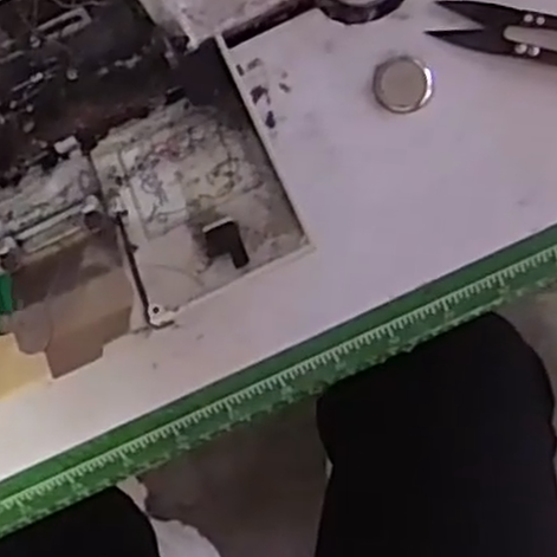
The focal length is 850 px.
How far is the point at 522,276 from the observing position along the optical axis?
362 millimetres

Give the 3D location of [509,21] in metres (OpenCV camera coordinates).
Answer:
(0.095, -0.106, 0.349)

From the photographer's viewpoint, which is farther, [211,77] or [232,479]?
[232,479]

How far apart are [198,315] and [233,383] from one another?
3.3 cm

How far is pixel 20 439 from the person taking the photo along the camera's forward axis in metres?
0.36

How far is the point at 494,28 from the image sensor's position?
34.9 cm

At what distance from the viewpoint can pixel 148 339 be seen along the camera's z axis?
35.8 centimetres

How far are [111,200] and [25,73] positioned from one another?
0.06m

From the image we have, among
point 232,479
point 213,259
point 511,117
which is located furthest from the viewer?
point 232,479

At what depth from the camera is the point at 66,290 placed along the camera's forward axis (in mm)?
323

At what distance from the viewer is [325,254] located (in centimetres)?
35.8

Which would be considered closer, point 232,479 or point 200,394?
point 200,394

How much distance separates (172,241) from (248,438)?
81.2 cm

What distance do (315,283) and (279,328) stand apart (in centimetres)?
2.4

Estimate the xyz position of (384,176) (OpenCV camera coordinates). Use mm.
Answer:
(45, -43, 357)

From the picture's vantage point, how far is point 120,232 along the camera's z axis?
33.4 centimetres

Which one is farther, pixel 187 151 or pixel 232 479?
pixel 232 479

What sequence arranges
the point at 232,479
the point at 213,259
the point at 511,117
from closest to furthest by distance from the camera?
the point at 213,259 < the point at 511,117 < the point at 232,479

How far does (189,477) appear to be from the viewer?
112.8 cm

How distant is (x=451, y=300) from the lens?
36.1 centimetres

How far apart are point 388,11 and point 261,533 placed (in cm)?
85.2

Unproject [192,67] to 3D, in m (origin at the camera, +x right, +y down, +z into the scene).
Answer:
(-0.034, -0.083, 0.331)

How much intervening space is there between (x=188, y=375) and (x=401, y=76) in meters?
0.15
